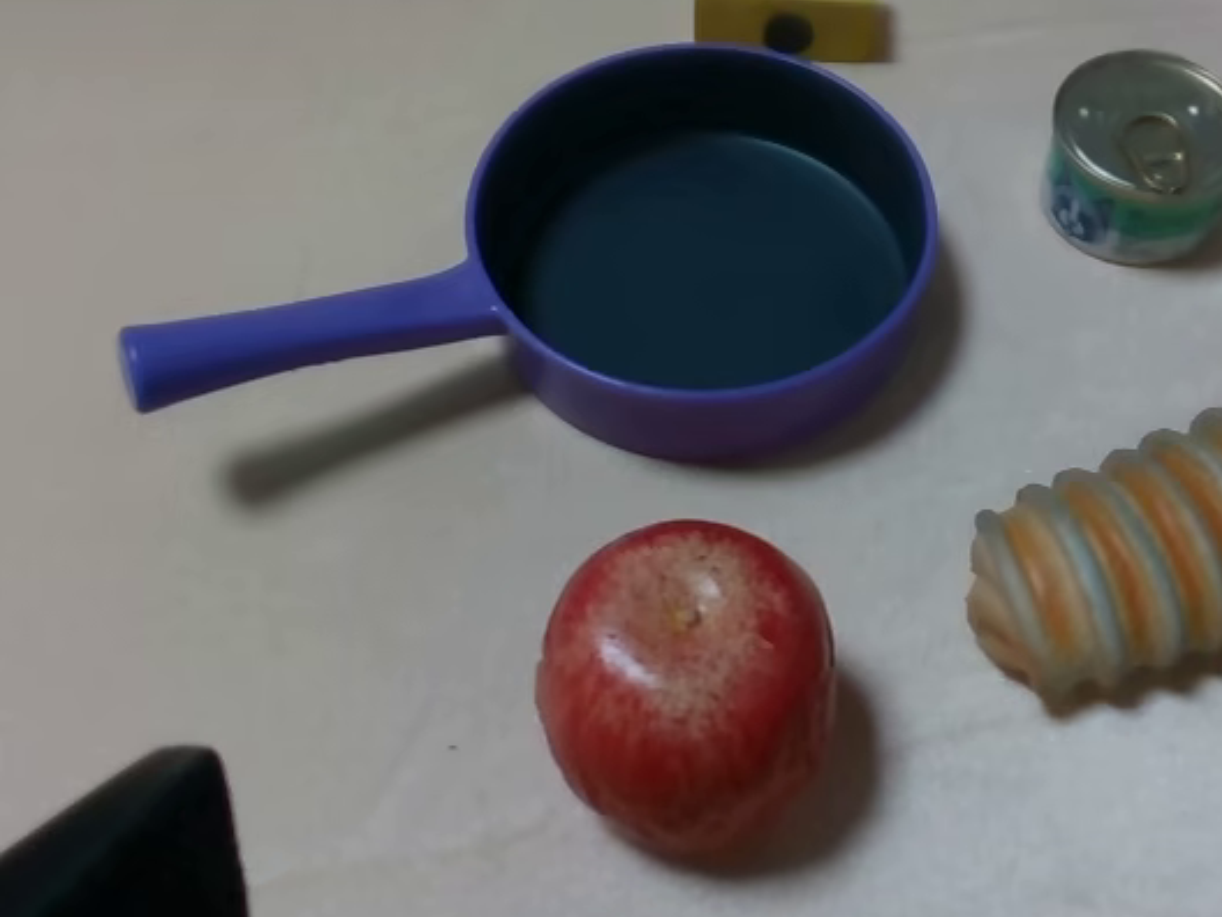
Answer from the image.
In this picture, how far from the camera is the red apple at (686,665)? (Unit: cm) About 31.9 centimetres from the camera.
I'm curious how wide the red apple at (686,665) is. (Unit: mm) Close to 70 millimetres.
